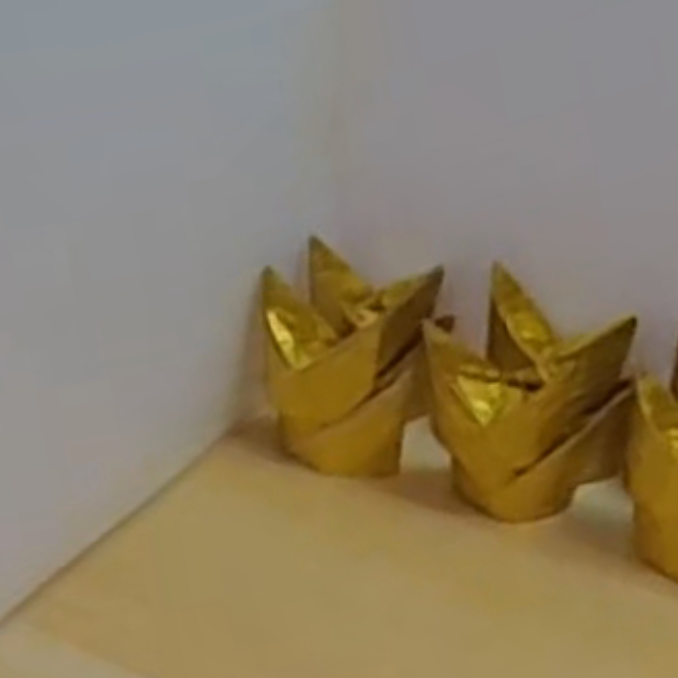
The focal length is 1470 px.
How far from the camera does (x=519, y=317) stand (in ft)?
1.844

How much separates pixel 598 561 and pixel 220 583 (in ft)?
0.439

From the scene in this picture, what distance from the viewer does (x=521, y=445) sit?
52.1 cm

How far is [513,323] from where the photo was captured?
0.559 meters

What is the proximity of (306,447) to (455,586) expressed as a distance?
0.096 m

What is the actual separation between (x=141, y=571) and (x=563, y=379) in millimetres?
163

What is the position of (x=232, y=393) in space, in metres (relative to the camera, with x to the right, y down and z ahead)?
(-0.043, 0.023, 0.590)

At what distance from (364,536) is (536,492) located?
0.065m

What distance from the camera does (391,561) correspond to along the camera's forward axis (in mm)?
509

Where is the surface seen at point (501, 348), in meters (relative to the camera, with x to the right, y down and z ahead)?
(0.061, 0.004, 0.558)

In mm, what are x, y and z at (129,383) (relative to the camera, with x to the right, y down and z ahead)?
(-83, 18, 585)

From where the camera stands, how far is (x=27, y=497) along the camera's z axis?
55.1cm

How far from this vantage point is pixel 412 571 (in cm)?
50.3

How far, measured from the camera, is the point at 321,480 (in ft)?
1.825

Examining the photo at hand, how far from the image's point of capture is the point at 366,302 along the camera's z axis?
1.950 ft

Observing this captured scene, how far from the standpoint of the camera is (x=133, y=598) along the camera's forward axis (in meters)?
0.487
